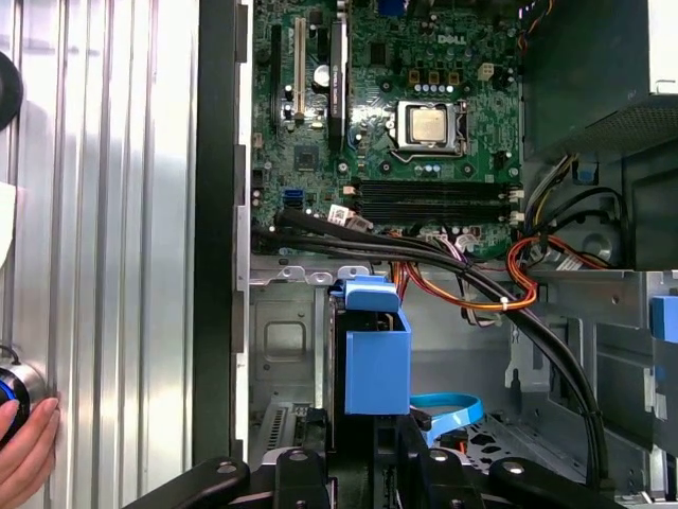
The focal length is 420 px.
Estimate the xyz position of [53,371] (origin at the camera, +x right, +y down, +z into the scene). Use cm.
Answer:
(-25.3, 9.9, 36.7)

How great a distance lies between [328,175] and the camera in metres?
0.370

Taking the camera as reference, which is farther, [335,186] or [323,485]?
[335,186]

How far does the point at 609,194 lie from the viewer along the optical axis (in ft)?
1.299

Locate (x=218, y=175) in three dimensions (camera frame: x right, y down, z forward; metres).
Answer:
(-0.061, -0.042, 0.210)

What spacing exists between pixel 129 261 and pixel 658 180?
46.8 centimetres

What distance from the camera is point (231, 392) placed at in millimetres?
208

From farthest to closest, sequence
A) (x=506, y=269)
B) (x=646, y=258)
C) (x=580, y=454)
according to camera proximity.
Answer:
(x=646, y=258), (x=506, y=269), (x=580, y=454)

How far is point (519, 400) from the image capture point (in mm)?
385

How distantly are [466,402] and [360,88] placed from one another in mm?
276

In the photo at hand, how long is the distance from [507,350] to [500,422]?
0.263 ft

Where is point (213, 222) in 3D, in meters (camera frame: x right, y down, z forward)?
(-0.063, -0.019, 0.209)

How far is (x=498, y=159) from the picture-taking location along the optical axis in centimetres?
37.5

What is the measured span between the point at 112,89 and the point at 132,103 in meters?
0.022

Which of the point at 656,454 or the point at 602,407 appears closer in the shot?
the point at 656,454

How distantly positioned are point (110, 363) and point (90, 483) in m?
0.107

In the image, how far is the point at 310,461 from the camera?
105 millimetres

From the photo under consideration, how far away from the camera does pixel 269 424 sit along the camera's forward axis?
12.72 inches

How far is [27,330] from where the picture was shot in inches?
14.39

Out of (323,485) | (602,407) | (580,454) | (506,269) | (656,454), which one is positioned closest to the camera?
(323,485)

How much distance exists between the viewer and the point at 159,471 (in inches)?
14.60

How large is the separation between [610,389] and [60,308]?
1.428ft
